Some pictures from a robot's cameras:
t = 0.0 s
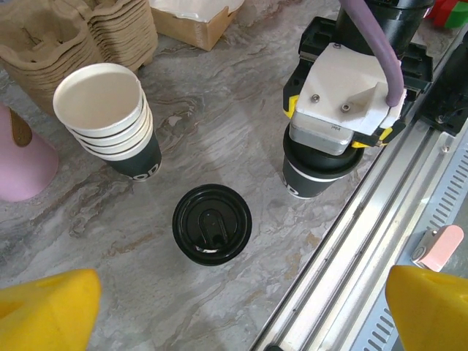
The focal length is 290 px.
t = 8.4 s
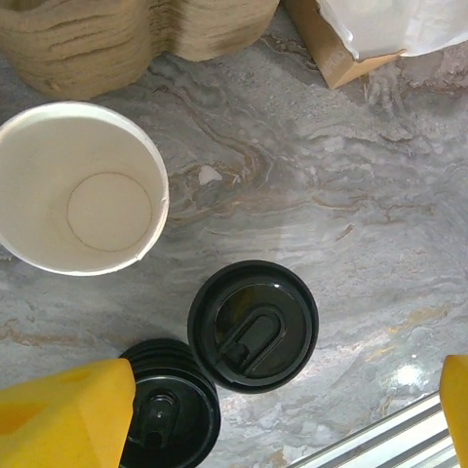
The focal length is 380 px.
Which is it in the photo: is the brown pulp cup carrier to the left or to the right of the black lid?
left
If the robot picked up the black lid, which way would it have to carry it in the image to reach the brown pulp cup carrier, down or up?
up
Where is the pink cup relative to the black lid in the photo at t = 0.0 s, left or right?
left
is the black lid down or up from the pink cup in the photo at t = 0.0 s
down
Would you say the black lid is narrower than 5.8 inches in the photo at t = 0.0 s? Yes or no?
yes
